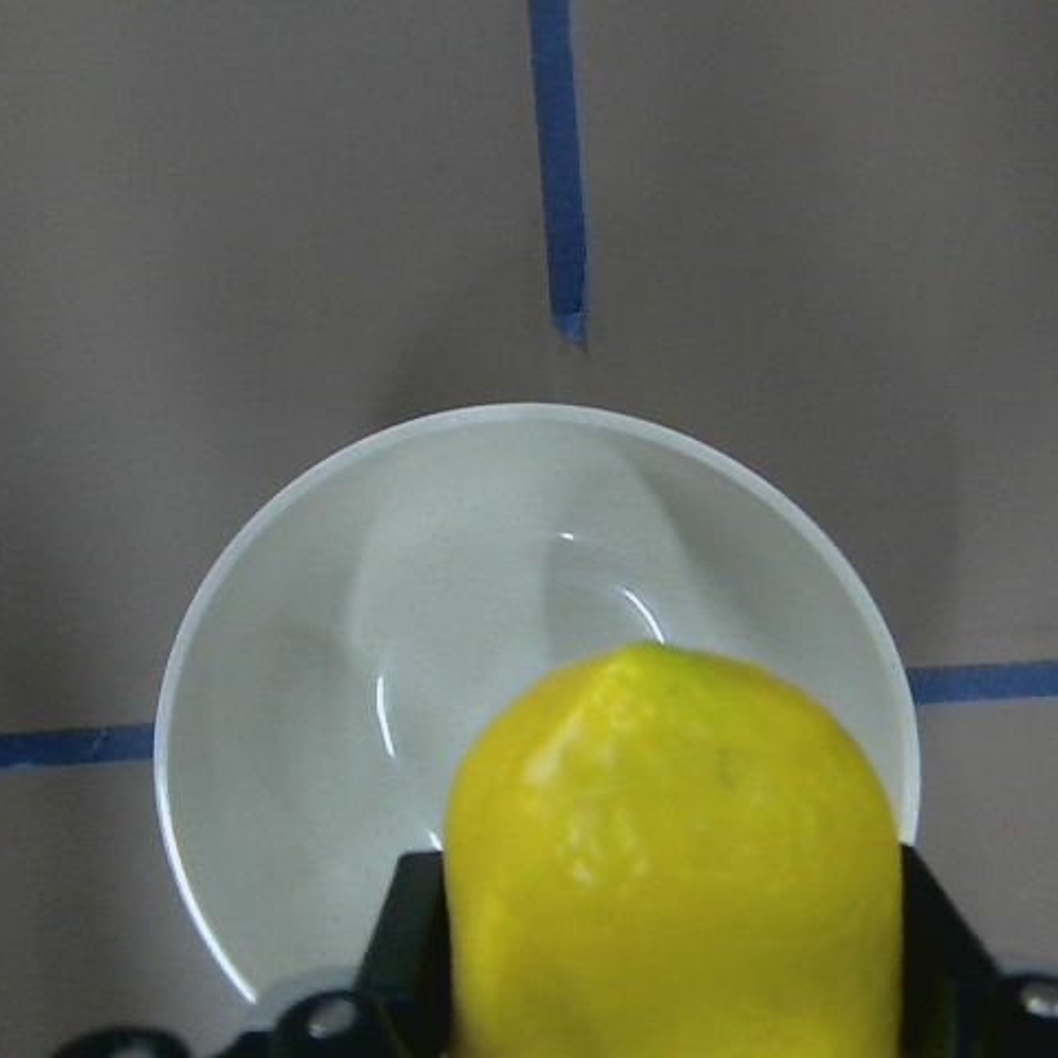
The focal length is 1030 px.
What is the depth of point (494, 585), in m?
0.267
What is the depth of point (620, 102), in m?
0.248
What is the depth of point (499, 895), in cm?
12.9
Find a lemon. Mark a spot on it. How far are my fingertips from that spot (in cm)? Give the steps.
Where the fingertips would meet: at (653, 898), depth ≈ 16.0 cm
Lemon: at (673, 862), depth ≈ 12.5 cm
Ahead = object depth − fingertip depth = 12.5 − 16.0 = -3.5 cm
Right of the fingertips ≈ 0.0 cm
Down from the fingertips ≈ -1.7 cm
Straight-line distance = √(ahead² + right² + down²) = √((-3.5)² + 0.0² + (-1.7)²) = 3.9 cm
